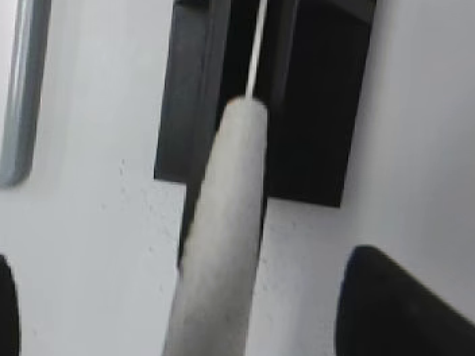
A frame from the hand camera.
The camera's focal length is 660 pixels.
> remaining end effector advance to the handle at 217,300?
0.4 inches.
> Is the tool tip left of the holder at 325,30?
[1] Yes
[2] No
1
> What side-to-side motion aligns the claw with the handle at 217,300?
Right 0.3 inches.
> If the gripper moves 10 inches in the direction it points, is it still short of the holder at 325,30, or not?
[1] No
[2] Yes
1
